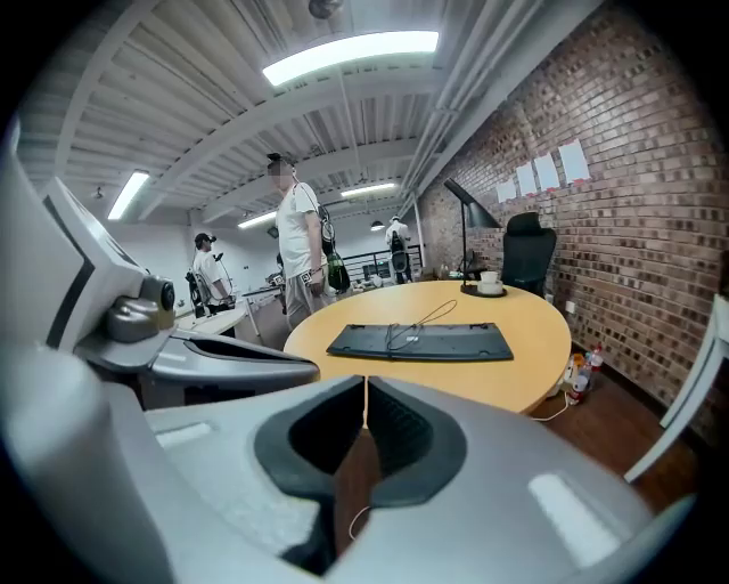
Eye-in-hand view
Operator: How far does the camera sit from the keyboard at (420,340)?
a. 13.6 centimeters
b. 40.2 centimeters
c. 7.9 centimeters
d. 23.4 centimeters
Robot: b. 40.2 centimeters
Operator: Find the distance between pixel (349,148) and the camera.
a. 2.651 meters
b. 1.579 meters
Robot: a. 2.651 meters
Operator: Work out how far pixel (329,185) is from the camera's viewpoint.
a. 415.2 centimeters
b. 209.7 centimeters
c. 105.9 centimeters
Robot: a. 415.2 centimeters
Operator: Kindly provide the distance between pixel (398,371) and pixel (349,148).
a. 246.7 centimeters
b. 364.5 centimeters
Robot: b. 364.5 centimeters
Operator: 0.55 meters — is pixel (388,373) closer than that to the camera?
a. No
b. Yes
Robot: b. Yes
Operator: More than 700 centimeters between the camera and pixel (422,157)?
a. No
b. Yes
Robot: a. No
